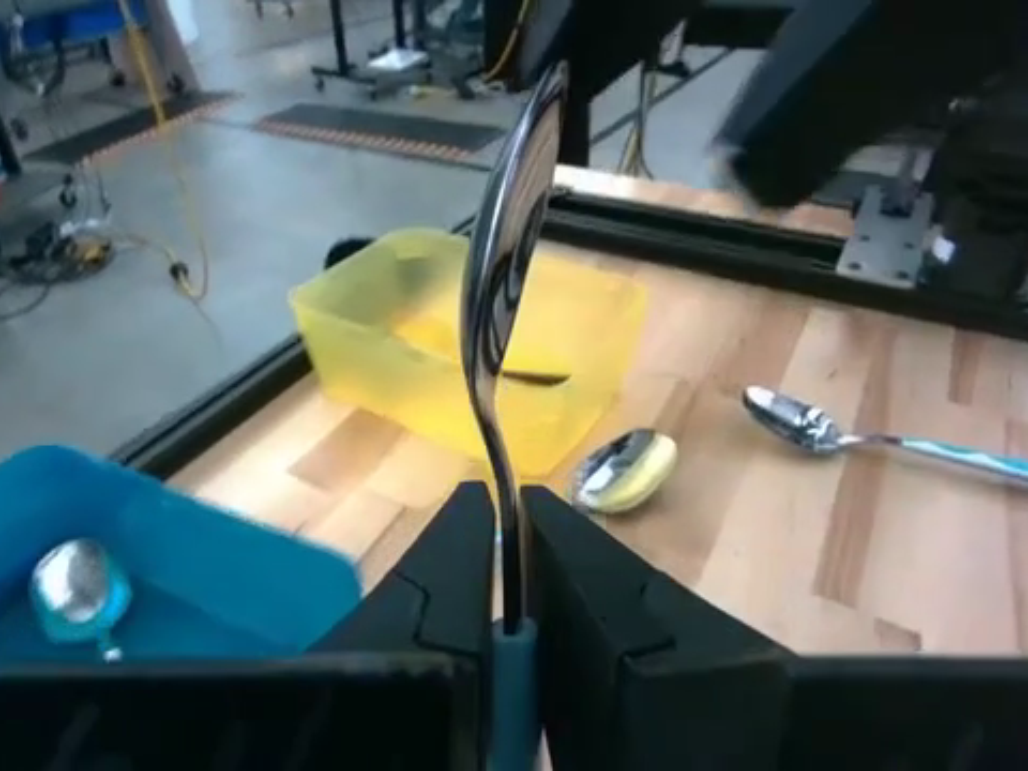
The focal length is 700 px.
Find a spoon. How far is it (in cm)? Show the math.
Pixel: (80, 581)
Opposite edges: (71, 641), (89, 540)
Size in the image = √((89 − 71)² + (641 − 540)²) = 103 px
Actual size ≈ 4.5 cm
Depth = focal length × actual size / size in the image = 700 × 4.5 / 103 = 30.6 cm
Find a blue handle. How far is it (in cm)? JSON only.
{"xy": [1026, 472], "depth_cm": 34.6}
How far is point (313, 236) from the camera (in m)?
2.74
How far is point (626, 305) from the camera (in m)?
0.41
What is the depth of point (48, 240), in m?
2.71
